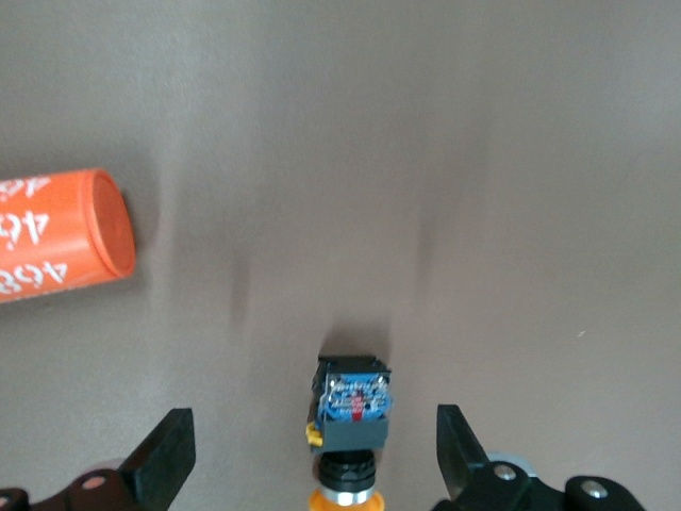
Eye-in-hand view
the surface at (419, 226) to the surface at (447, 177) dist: 1.3 inches
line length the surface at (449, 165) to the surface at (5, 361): 9.4 inches
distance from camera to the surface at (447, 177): 9.1 inches
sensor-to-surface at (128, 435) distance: 7.9 inches
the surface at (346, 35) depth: 8.3 inches
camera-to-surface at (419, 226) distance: 9.0 inches
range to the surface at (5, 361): 7.4 inches
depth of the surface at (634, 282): 10.4 inches
